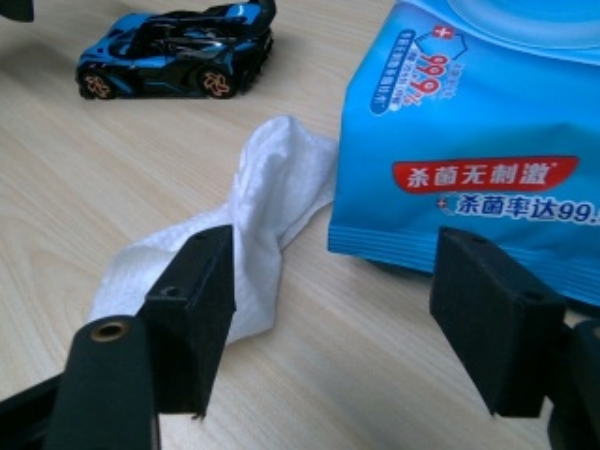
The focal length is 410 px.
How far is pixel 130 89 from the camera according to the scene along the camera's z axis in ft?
0.873

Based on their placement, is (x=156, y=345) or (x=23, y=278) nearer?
(x=156, y=345)

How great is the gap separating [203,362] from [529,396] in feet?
0.193

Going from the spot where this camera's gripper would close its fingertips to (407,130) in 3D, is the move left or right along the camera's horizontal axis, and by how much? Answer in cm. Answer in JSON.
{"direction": "right", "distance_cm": 2.6}

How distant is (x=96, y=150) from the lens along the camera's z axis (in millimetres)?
246

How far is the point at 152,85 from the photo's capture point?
0.849ft

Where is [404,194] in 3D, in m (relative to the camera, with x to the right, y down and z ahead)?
(0.034, -0.010, 0.135)

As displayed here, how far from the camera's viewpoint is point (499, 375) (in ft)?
0.235

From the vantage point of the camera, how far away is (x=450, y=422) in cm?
12.8

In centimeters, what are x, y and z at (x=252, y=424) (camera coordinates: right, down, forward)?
(-1.6, 6.8, 13.8)

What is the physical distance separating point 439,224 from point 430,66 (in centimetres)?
5.2

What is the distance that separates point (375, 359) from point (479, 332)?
0.232ft

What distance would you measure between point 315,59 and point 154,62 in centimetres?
10.0

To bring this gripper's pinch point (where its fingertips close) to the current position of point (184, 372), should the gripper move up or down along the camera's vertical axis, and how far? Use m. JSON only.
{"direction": "down", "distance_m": 0.020}

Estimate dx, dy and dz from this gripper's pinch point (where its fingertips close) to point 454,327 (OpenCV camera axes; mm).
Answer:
(26, 15, -25)

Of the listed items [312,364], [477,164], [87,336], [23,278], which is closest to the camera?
[87,336]

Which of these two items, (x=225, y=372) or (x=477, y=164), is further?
(x=225, y=372)

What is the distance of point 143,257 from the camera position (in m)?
0.162

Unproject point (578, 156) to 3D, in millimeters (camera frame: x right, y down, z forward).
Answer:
(76, -19, 112)

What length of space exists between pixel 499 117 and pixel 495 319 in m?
0.068

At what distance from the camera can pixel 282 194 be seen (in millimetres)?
173

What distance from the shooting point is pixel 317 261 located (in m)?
0.172

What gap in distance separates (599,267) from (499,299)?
7.7cm

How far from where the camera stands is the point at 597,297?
124 mm

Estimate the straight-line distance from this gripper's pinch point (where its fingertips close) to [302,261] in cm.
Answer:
6.2

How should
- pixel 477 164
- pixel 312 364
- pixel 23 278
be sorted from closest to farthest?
pixel 477 164 → pixel 312 364 → pixel 23 278

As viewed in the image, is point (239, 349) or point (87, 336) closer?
point (87, 336)
